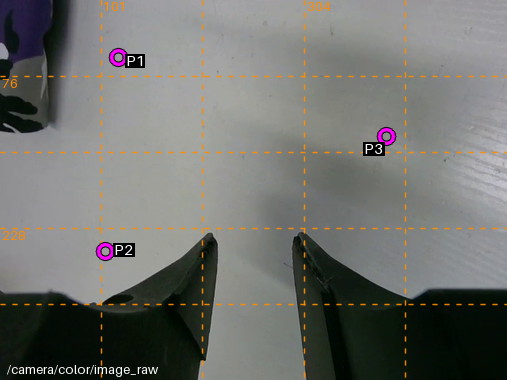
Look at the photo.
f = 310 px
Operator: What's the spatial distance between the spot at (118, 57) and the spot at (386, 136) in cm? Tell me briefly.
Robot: 23 centimetres
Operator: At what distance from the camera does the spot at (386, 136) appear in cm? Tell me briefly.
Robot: Depth: 16 centimetres.
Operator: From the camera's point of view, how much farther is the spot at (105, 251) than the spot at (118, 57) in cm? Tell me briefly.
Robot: 5 centimetres farther.
